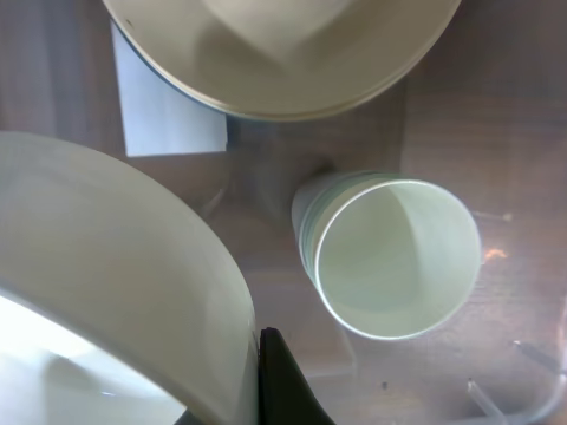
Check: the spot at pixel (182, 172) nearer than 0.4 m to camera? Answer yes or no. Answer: Yes
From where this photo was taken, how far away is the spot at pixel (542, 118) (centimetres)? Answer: 31.5 cm
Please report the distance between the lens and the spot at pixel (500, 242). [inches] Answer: 13.2 in
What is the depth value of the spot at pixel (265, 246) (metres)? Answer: 0.300 m
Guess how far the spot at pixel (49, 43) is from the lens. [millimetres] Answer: 245 mm
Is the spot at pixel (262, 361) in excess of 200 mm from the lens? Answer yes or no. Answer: No
